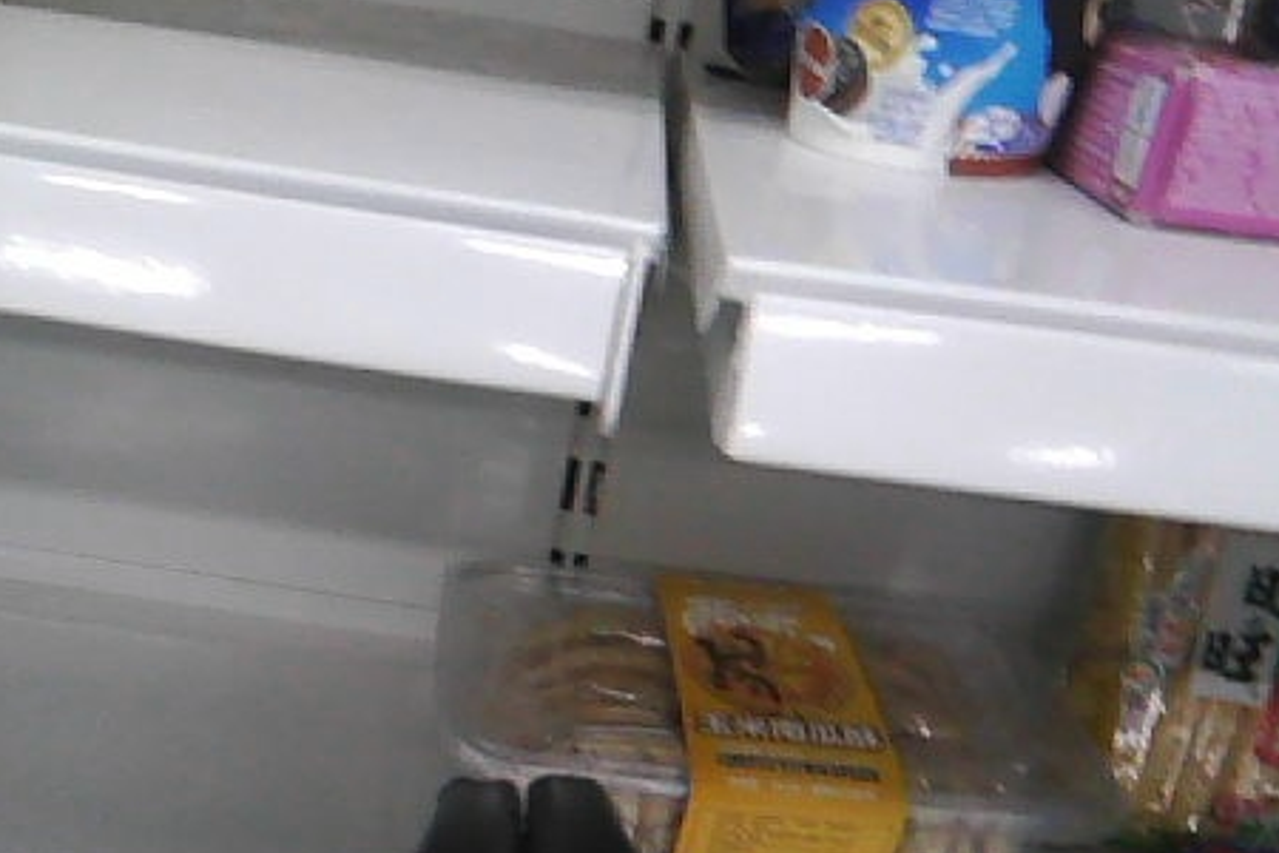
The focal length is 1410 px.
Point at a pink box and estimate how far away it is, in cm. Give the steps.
Position in the image: (1195, 135)
Edge pixels: (1242, 233), (1266, 64)
Span in the image = √((1266 - 1242)² + (233 - 64)²) = 171 px
Physical span ≈ 3.5 cm
Depth = focal length · physical span / span in the image = 1410 · 3.5 / 171 = 28.9 cm
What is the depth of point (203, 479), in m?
0.682
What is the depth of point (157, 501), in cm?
68.9
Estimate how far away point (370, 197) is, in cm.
26.3
